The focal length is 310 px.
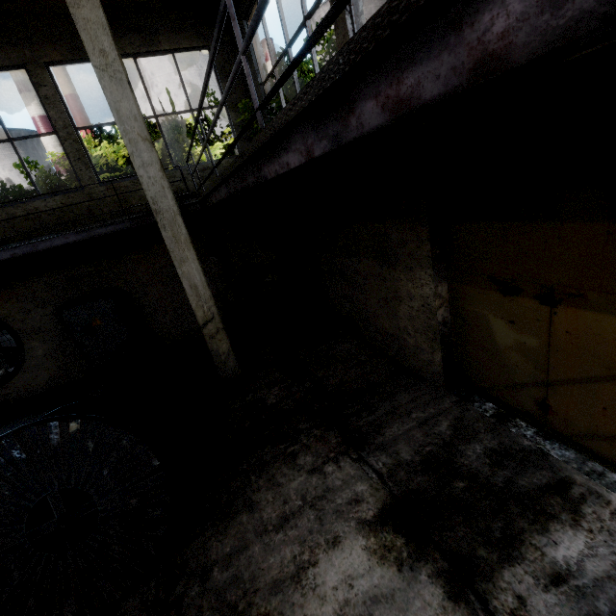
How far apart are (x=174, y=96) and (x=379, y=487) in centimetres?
7963

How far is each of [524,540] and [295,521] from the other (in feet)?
8.01

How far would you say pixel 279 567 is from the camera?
338cm

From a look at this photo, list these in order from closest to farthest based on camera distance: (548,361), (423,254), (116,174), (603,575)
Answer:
(603,575), (548,361), (423,254), (116,174)

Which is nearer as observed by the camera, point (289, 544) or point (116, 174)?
point (289, 544)

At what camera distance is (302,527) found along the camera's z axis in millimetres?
3717

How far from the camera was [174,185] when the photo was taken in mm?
8367

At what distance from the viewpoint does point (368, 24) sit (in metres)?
0.82

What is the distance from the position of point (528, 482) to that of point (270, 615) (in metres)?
3.13

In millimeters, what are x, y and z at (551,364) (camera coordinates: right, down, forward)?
(2936, 680, 3721)

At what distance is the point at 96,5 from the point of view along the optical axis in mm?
4770

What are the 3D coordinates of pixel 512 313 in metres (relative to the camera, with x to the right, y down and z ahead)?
(2.62, 0.07, 3.95)

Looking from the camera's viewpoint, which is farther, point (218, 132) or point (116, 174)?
point (218, 132)

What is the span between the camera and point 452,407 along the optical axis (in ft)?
16.0

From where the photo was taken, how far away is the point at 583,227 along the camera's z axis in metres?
2.93

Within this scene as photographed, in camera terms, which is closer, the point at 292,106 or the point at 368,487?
the point at 292,106

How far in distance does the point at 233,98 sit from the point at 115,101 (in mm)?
4152

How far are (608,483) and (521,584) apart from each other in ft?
5.18

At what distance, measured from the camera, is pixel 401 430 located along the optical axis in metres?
4.70

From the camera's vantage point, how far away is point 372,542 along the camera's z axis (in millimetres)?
3389

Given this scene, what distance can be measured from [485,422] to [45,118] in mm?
89593

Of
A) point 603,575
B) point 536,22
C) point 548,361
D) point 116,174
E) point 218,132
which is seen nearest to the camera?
point 536,22

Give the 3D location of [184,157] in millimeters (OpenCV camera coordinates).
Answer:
(-5117, -6232, 12742)
